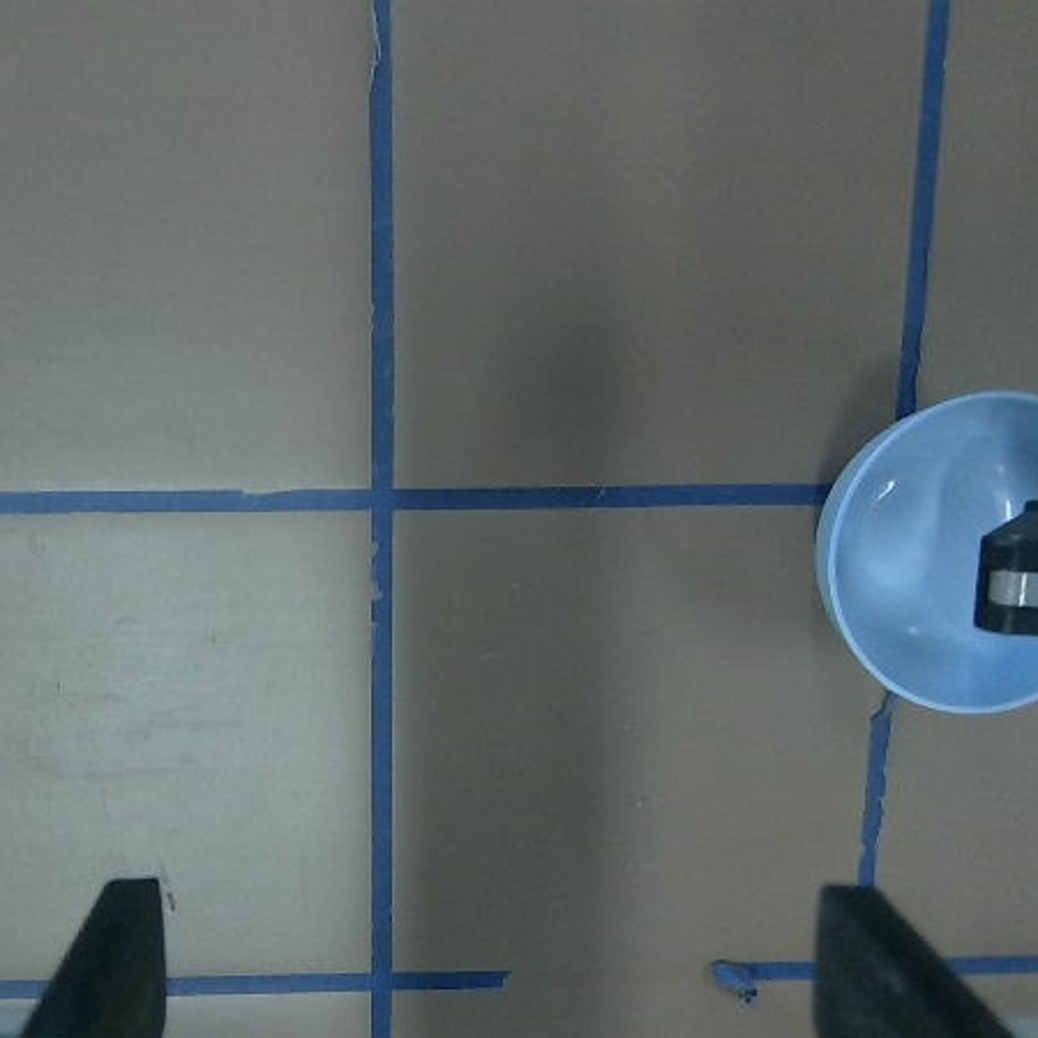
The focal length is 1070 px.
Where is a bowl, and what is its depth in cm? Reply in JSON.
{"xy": [951, 471], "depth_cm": 47.8}
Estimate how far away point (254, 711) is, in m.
0.505
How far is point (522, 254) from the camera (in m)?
0.472
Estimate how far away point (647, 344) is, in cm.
48.0
